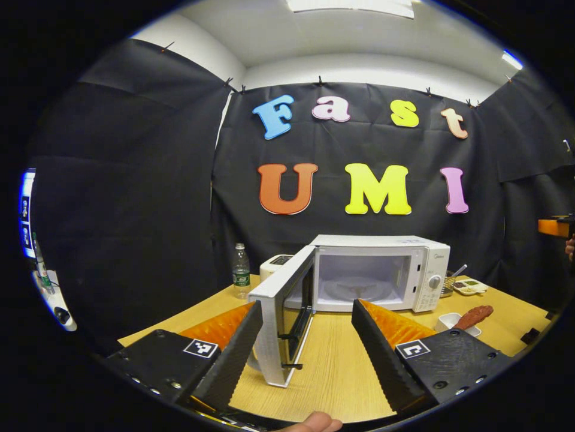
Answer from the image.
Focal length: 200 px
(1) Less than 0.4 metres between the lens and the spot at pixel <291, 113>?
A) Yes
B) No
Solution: B)
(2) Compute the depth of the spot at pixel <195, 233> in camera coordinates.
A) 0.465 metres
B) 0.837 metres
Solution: B)
